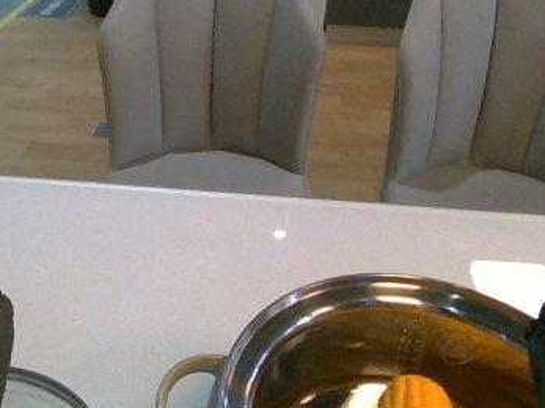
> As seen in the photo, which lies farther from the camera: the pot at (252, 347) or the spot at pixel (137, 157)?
Between the pot at (252, 347) and the spot at pixel (137, 157), the greater distance from the camera belongs to the spot at pixel (137, 157).
